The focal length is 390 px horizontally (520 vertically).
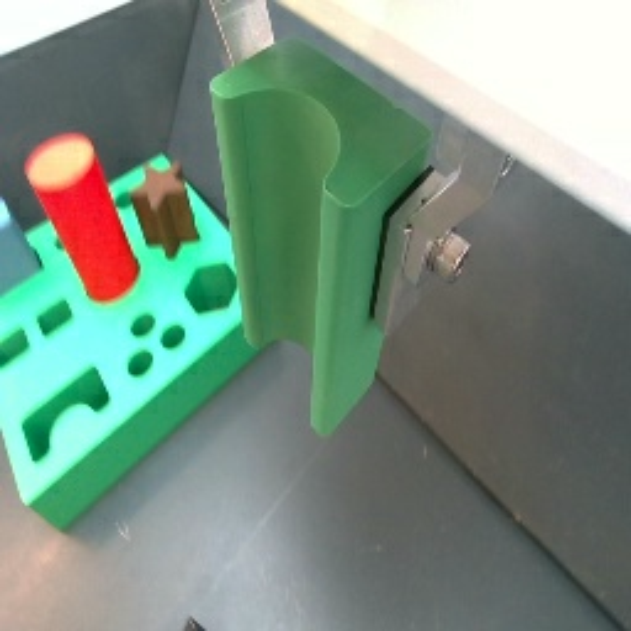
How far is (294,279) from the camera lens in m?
0.162

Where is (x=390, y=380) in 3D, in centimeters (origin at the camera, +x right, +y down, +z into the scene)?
(7.6, 4.5, 35.6)

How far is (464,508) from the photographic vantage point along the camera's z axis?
310 mm

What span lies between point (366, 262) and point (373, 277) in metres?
0.010

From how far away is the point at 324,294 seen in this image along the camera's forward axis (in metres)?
0.117

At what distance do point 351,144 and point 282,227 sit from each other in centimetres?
4.9

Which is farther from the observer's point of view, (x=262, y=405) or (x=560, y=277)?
(x=262, y=405)

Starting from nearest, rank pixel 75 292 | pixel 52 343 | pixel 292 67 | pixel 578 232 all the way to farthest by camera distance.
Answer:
pixel 292 67
pixel 578 232
pixel 52 343
pixel 75 292

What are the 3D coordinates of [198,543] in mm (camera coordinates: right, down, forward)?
(-87, 136, 303)

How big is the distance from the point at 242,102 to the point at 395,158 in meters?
0.050

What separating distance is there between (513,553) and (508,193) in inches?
8.26

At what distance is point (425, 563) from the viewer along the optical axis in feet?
0.958

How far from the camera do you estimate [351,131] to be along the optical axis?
109mm

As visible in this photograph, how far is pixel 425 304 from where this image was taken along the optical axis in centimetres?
33.8

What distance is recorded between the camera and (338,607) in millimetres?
279

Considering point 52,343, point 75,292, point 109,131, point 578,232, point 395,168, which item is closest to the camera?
point 395,168

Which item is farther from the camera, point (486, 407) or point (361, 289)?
point (486, 407)

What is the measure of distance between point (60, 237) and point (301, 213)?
266 millimetres

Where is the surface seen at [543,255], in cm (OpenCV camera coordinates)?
(17.7, -3.4, 28.7)

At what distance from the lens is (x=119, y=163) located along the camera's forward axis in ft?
1.664

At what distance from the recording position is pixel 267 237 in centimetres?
15.2

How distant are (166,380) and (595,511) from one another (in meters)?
0.330

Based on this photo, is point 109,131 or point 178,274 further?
point 109,131
